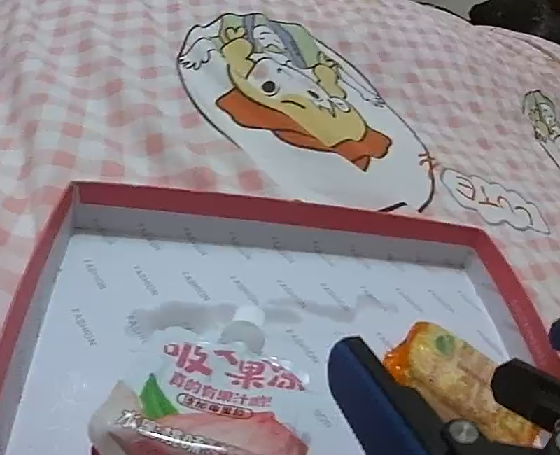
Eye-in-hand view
If you stretched a string from the pink checked bedspread at (28, 102) straight to the white floor at (98, 362), how long would it be?
A. 0.730 m B. 1.249 m C. 0.249 m D. 0.426 m
Answer: C.
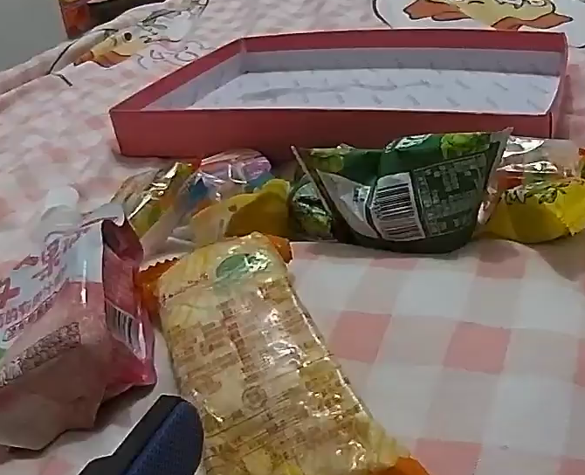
If you stretched a string from the yellow snack bag at (269, 383) straight to the red box at (337, 125), how long would it be?
A. 0.169 m B. 0.297 m
Answer: A.
